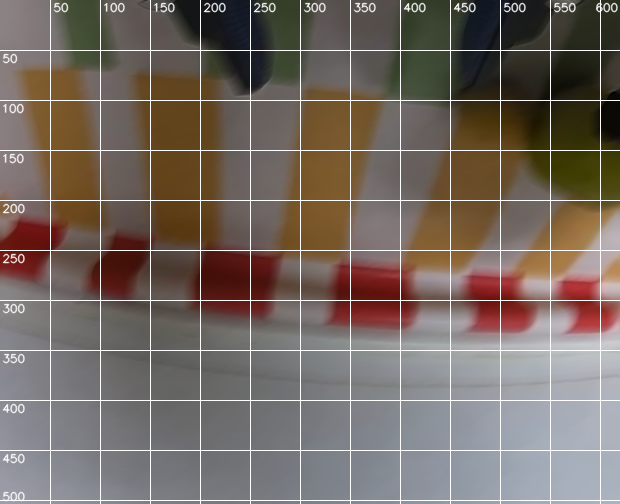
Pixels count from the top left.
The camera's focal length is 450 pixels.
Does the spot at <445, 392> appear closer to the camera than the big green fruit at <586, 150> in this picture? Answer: nope
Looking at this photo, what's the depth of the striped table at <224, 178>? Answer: Roughly 204 mm from the viewpoint.
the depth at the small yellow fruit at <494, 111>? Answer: 144 mm or so.
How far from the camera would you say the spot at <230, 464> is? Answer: Close to 202 mm.
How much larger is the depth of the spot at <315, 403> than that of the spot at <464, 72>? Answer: Approximately 124 mm.
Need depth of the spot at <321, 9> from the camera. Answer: 137 mm.
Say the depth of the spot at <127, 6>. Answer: Maybe 138 mm.
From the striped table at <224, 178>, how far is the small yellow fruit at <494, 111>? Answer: Close to 122 mm.
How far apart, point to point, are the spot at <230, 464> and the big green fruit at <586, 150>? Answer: It comes to 206 mm.
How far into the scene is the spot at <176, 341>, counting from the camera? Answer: I'd estimate 236 mm.
